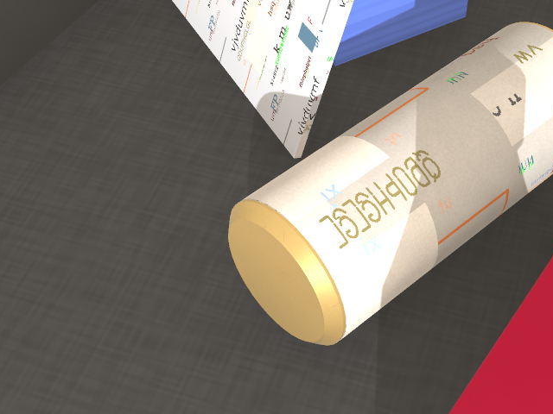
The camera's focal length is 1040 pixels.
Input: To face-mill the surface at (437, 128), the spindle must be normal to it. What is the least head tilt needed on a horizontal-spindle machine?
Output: 80 degrees
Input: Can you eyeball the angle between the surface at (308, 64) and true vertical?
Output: 18 degrees
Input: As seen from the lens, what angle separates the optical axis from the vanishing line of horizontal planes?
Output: 49 degrees
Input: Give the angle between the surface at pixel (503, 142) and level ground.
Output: 46 degrees
